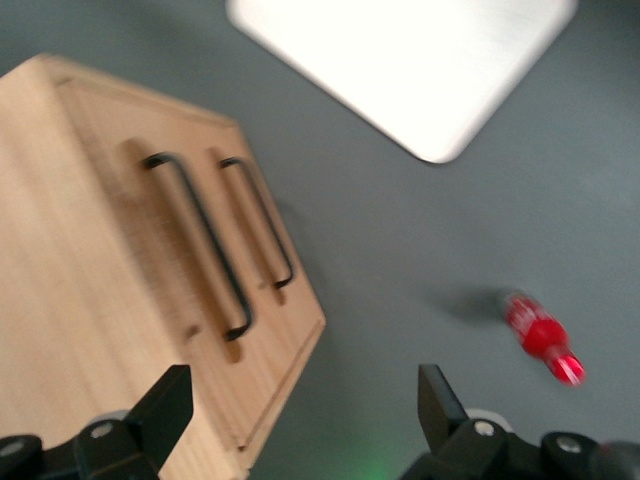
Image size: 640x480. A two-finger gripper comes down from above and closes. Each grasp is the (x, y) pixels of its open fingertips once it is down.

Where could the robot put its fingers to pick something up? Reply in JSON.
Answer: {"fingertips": [[543, 381], [569, 336]]}

